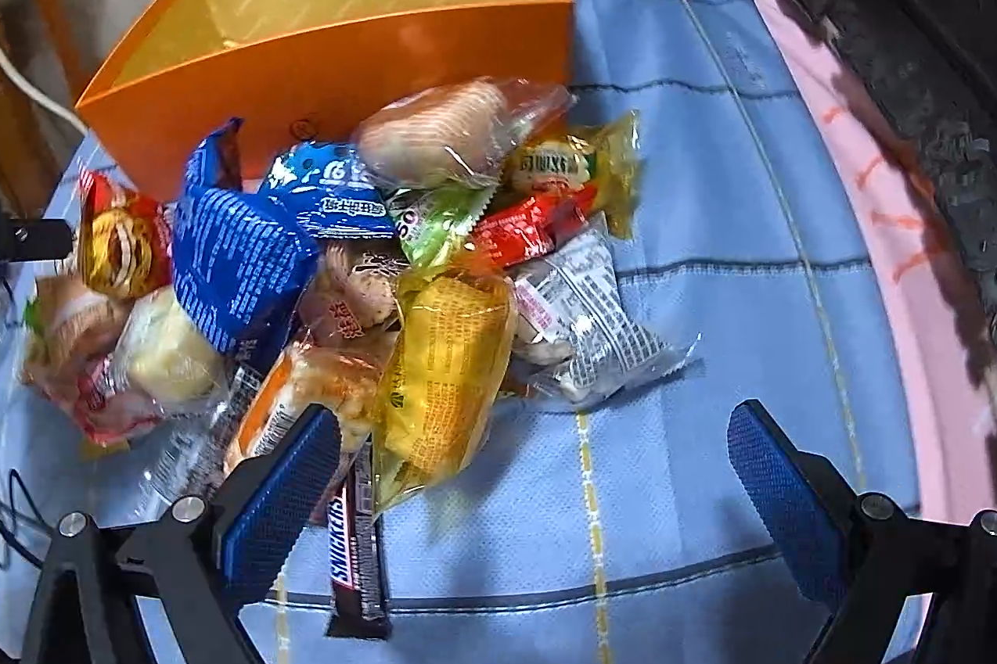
Prompt: Suppose a robot labels objects in order along a horizontal pass, and the yellow packet at (441, 371) gets a later label than the blue packet at (238, 262). Did it start at the left or right?
Response: Left.

Prompt: If you rotated this photo by 180 degrees, would the yellow packet at (441, 371) be the higher of the two, compared with the blue packet at (238, 262)?
Response: Yes.

Prompt: Panning a tight window horizontally from the yellow packet at (441, 371) toward the blue packet at (238, 262): is that a pan to the left or right?
Response: Left.

Prompt: Hit the orange box at (347, 66) from its left side, as seen in the image: would it move toward the picture's middle?
Response: Yes.

Prompt: Discarding the one that sits lower in the picture, which of the bread roll at (441, 129) or the blue packet at (238, 262) is kept?
Response: The bread roll.

